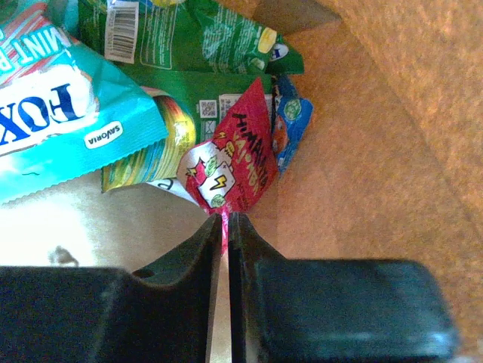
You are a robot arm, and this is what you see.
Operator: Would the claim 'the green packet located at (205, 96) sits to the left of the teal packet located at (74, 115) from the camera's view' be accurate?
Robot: no
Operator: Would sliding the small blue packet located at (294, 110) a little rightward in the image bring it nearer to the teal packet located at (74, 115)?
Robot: no
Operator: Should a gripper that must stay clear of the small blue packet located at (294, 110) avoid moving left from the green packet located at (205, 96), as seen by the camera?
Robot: no
